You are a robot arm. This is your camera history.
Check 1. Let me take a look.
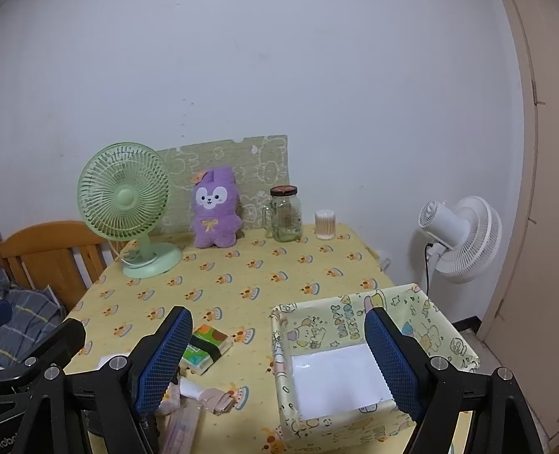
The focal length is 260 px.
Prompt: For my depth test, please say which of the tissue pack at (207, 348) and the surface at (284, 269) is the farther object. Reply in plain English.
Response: Between the surface at (284, 269) and the tissue pack at (207, 348), the one that lies farther from the camera is the surface at (284, 269).

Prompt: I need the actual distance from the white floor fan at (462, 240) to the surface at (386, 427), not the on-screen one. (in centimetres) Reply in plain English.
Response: distance from the white floor fan at (462, 240) to the surface at (386, 427) is roughly 66 centimetres

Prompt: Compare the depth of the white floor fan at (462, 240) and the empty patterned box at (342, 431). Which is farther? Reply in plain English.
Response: Of the white floor fan at (462, 240) and the empty patterned box at (342, 431), the one sitting further away is the white floor fan.

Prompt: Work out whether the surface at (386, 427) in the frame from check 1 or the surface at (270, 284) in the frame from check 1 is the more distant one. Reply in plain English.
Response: Between the surface at (270, 284) in the frame from check 1 and the surface at (386, 427) in the frame from check 1, the one that lies farther from the camera is the surface at (270, 284) in the frame from check 1.

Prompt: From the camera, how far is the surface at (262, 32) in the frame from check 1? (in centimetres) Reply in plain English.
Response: The camera is separated from the surface at (262, 32) in the frame from check 1 by 58 centimetres.

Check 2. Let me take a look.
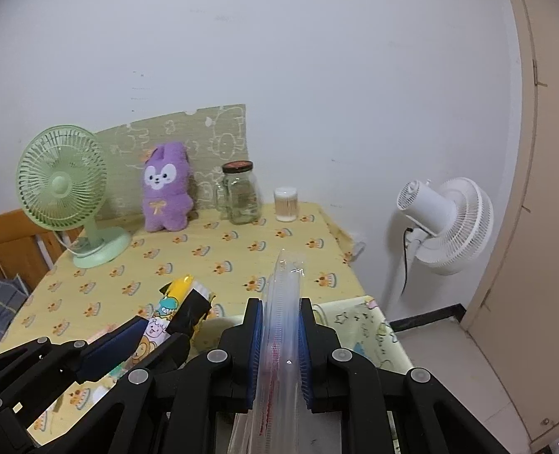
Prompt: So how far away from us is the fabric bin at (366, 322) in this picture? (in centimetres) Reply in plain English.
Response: The fabric bin at (366, 322) has a depth from the camera of 23 centimetres.

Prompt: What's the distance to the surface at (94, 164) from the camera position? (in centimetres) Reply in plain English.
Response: From where the picture was taken, the surface at (94, 164) is about 39 centimetres away.

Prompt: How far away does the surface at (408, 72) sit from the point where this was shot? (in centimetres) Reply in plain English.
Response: The camera sees the surface at (408, 72) at a depth of 57 centimetres.

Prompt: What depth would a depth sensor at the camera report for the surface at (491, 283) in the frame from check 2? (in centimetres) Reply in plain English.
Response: As far as I can tell, the surface at (491, 283) in the frame from check 2 is 86 centimetres from the camera.

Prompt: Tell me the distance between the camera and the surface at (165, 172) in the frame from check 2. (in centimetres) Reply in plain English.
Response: In camera coordinates, the surface at (165, 172) in the frame from check 2 has a depth of 56 centimetres.

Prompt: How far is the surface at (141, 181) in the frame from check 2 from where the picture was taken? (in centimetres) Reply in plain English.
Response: The camera's distance to the surface at (141, 181) in the frame from check 2 comes out to 58 centimetres.

